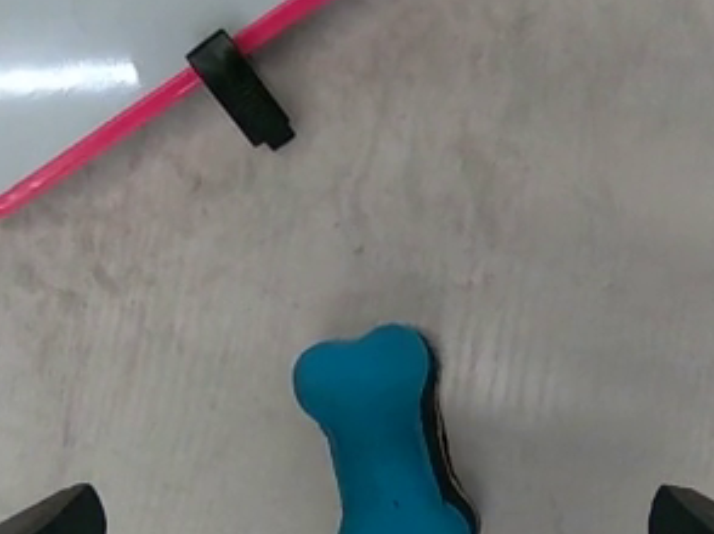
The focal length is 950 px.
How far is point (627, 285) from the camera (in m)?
0.269
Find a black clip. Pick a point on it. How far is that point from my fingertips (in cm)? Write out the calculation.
Where the fingertips would meet: pixel (372, 513), depth: about 14.9 cm
Black clip: pixel (214, 59), depth: about 25.2 cm
Ahead = object depth - fingertip depth = 25.2 - 14.9 = 10.3 cm
Right of the fingertips: about -4.3 cm
Down from the fingertips: about -10.9 cm
Straight-line distance = sqrt(ahead^2 + right^2 + down^2) = sqrt(10.3^2 + (-4.3)^2 + (-10.9)^2) = 15.6 cm
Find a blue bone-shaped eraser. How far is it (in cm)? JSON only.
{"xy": [370, 389], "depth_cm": 26.2}
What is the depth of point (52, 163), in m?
0.269
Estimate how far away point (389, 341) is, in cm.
26.3
